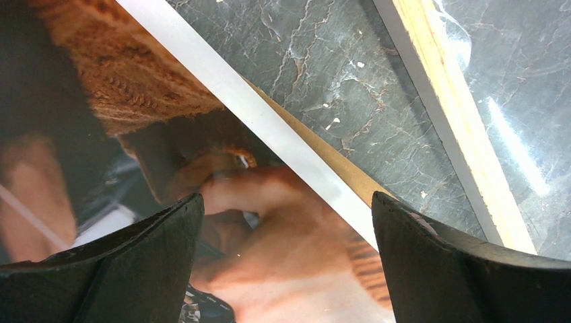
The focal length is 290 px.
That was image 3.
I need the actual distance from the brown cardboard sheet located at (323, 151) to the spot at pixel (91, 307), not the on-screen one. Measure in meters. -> distance from the brown cardboard sheet located at (323, 151) to the spot at pixel (91, 307) is roughly 0.124 m
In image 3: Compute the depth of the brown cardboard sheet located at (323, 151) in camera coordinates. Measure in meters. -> The brown cardboard sheet located at (323, 151) sits 0.164 m from the camera.
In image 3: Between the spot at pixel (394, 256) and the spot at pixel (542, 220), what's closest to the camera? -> Between the spot at pixel (394, 256) and the spot at pixel (542, 220), the one more in the foreground is the spot at pixel (394, 256).
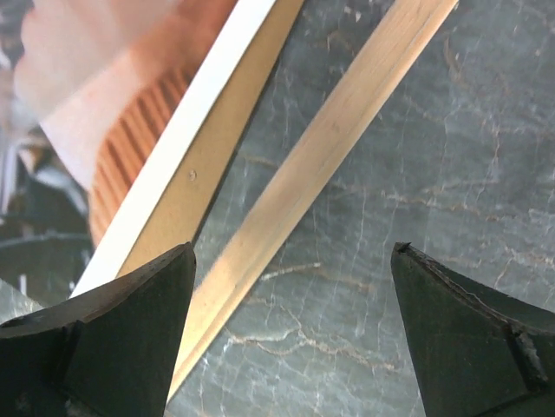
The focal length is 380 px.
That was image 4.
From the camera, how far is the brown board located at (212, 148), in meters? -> From where the picture was taken, the brown board located at (212, 148) is about 0.194 m away.
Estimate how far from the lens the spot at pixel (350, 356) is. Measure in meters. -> The range from the camera to the spot at pixel (350, 356) is 0.197 m.
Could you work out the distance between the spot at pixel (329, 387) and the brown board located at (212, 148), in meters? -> As the crow flies, the spot at pixel (329, 387) to the brown board located at (212, 148) is 0.142 m.
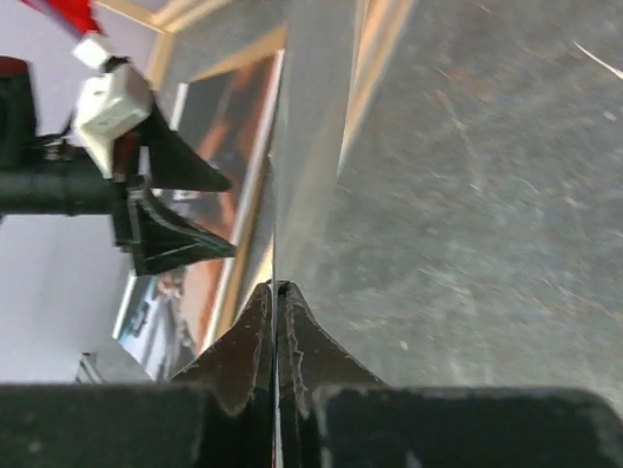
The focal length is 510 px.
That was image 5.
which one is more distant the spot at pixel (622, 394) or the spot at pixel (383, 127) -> From the camera's viewpoint, the farther of the spot at pixel (622, 394) and the spot at pixel (383, 127) is the spot at pixel (383, 127).
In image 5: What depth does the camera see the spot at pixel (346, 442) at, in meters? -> Relative to the camera, the spot at pixel (346, 442) sits at a depth of 0.031 m.
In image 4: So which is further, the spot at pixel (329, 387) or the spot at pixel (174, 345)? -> As for the spot at pixel (329, 387) and the spot at pixel (174, 345), the farther away is the spot at pixel (329, 387).
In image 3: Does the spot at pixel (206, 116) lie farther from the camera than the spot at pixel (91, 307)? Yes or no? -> yes
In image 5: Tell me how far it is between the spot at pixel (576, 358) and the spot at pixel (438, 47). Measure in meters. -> The 3D distance between the spot at pixel (576, 358) and the spot at pixel (438, 47) comes to 0.225 m.
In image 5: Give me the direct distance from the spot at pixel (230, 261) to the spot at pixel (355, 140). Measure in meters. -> The distance separating the spot at pixel (230, 261) and the spot at pixel (355, 140) is roughly 0.192 m.
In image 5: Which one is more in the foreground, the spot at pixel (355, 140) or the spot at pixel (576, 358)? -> When the spot at pixel (355, 140) and the spot at pixel (576, 358) are compared by distance to the camera, the closer is the spot at pixel (576, 358).
